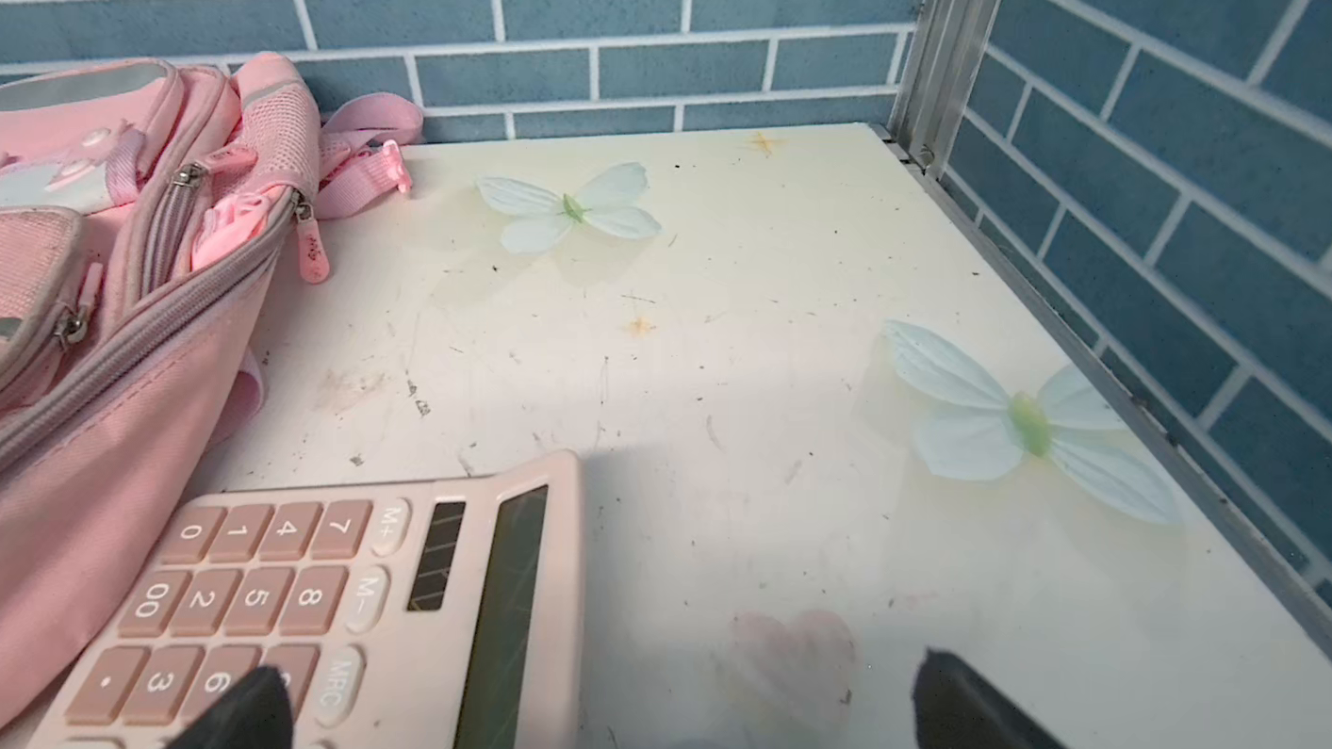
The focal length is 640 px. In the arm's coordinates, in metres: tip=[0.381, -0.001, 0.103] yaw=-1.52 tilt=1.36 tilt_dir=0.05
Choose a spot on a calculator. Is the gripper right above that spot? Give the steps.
Calculator: at (403, 594)
Going straight down, the gripper lands: below the picture
Offset right in the picture ~ -0.052 m
Offset up in the picture ~ 0.055 m
Picture right, in the arm's axes = (cos(yaw), sin(yaw)) = (cos(-1.52), sin(-1.52)) = (0.051, -0.999)
Picture up, in the arm's axes = (-sin(yaw), cos(yaw)) = (0.999, 0.051)
Move = offset right * picture right + offset up * picture up = -0.052 * (0.051, -0.999) + 0.055 * (0.999, 0.051) = (0.052, 0.055) m
Goal = tip + move = (0.381, -0.001) + (0.052, 0.055) = (0.433, 0.054) m
Distance to move = sqrt(0.052**2 + 0.055**2) = 0.076 m
Lined up (within 0.02 m)? 0.076 >= 0.02, so no
